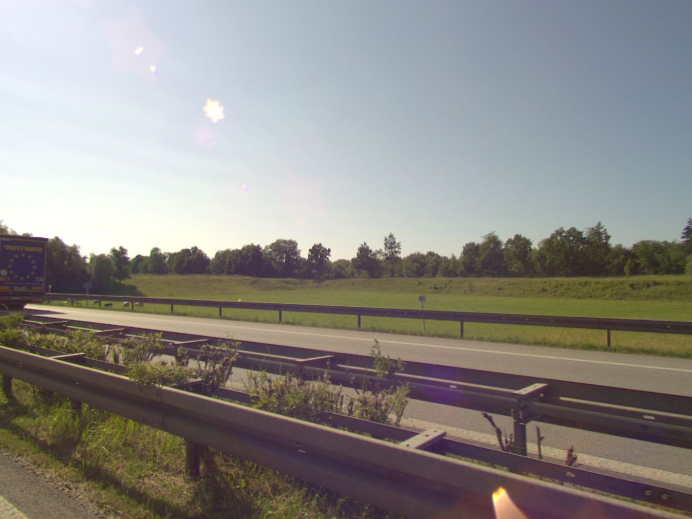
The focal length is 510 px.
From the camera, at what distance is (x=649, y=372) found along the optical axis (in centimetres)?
950

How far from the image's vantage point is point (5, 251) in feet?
82.7

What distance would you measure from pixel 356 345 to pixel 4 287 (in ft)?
69.8

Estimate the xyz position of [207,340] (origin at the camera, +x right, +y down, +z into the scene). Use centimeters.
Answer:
(-369, 209, 1333)

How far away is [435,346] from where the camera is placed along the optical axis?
13207 mm

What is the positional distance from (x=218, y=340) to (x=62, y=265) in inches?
710

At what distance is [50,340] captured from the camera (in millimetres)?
12248

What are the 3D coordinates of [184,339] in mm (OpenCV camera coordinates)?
(-4336, 2090, 13414)

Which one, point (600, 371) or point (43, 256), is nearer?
point (600, 371)

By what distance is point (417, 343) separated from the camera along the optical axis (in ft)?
46.1

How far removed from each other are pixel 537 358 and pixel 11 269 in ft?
82.2

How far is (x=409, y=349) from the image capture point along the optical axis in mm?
12385

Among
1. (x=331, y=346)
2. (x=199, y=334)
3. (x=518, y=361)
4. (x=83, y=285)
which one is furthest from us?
(x=83, y=285)

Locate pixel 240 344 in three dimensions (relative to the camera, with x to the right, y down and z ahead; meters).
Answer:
(-2.68, 2.07, 12.75)

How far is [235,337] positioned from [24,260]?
676 inches

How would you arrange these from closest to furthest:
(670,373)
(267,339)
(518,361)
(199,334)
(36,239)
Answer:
1. (670,373)
2. (518,361)
3. (267,339)
4. (199,334)
5. (36,239)

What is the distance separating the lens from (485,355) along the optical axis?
1160 centimetres

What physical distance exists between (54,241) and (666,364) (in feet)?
89.3

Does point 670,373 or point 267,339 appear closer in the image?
point 670,373

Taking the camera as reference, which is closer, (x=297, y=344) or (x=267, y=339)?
(x=297, y=344)

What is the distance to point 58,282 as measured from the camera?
2666 cm

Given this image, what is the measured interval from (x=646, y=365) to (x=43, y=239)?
26975 millimetres

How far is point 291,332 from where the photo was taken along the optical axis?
1724 cm
